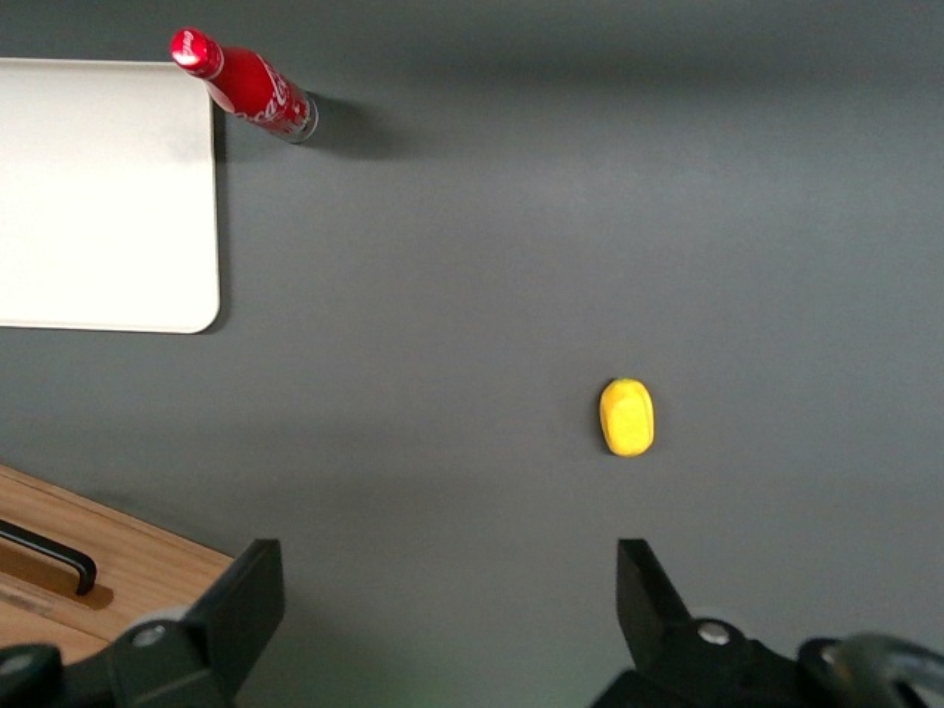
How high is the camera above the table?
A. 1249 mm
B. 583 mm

B

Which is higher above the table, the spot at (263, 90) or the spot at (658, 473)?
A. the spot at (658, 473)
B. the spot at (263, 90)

B

